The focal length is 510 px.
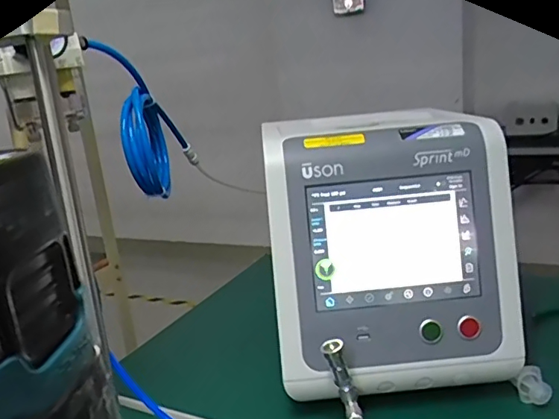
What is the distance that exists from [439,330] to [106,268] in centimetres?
97.7

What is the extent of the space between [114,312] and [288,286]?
89.3 centimetres

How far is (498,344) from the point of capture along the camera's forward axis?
522mm

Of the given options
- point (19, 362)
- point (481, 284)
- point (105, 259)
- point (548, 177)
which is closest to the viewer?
point (19, 362)

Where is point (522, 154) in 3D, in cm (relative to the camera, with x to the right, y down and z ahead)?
(71.0, -16.0, 150.3)

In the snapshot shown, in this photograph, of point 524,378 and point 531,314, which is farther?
point 531,314

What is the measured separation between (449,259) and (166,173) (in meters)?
0.37

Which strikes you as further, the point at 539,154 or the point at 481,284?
the point at 539,154

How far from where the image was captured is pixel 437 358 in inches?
20.75

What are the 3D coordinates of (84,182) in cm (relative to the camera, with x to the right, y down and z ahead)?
(-48.0, -6.7, 126.4)

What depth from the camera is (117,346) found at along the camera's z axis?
51.87 inches

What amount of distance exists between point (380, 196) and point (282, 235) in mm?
111

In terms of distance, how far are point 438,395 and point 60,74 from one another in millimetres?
508

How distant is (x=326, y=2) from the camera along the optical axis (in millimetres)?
2345

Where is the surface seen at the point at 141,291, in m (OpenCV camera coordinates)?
(-0.717, 0.423, 2.661)

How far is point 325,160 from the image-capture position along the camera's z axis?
53.4 centimetres

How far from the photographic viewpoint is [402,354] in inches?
20.86

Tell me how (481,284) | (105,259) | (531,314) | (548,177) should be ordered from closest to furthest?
(481,284) < (531,314) < (105,259) < (548,177)

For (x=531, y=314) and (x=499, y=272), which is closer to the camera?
(x=499, y=272)

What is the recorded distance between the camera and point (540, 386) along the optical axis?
0.52 m

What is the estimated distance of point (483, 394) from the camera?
542mm

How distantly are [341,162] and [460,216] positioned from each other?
135mm

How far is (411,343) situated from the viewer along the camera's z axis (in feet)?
1.74
